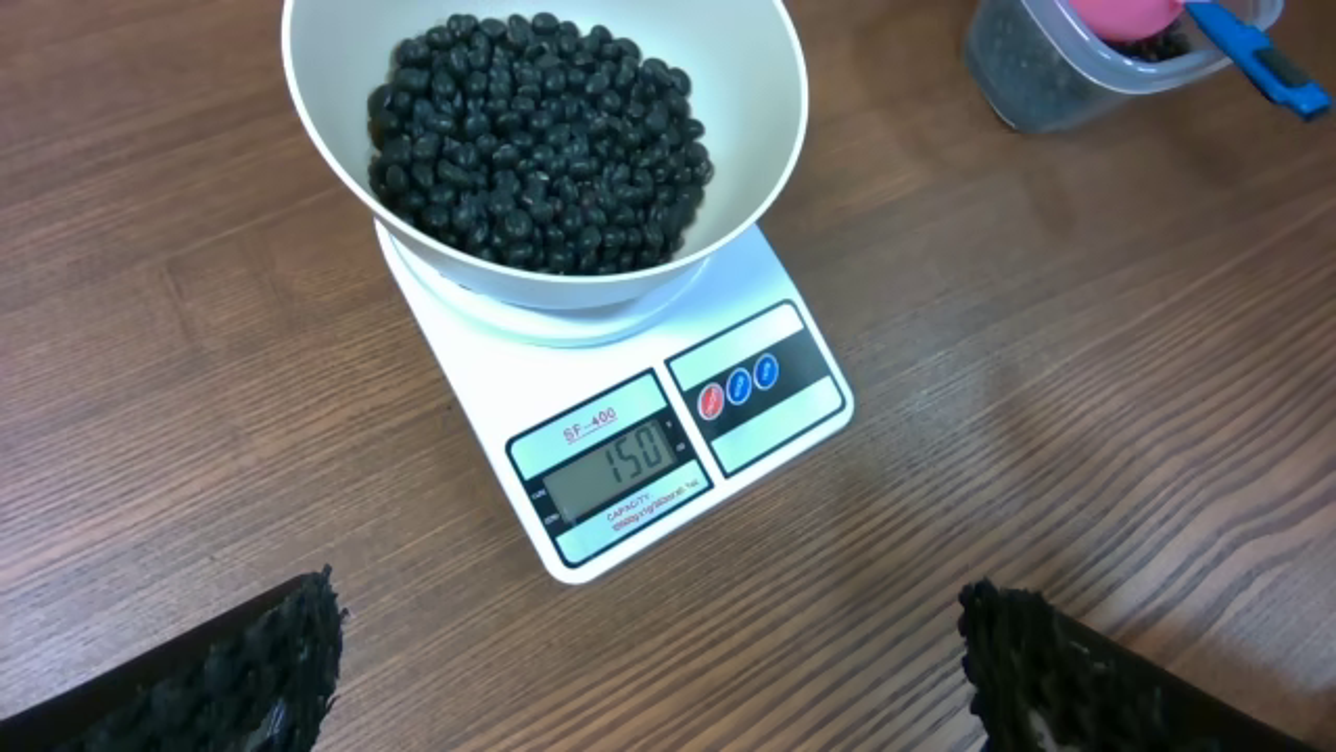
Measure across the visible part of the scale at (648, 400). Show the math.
Actual size ~ 14.8 cm
Opposite edges: (466, 411), (770, 250)
Size in the image = sqrt((770 - 466)**2 + (411 - 250)**2) = 344 px
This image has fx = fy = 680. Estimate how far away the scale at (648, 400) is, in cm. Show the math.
Distance = focal length * actual size / size in the image = 680 * 14.8 / 344 = 29.3 cm
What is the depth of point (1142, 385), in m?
0.36
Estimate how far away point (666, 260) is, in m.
0.26
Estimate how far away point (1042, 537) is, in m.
0.32
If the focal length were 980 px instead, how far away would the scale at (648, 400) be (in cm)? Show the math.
Distance = focal length * actual size / size in the image = 980 * 14.8 / 344 = 42.2 cm
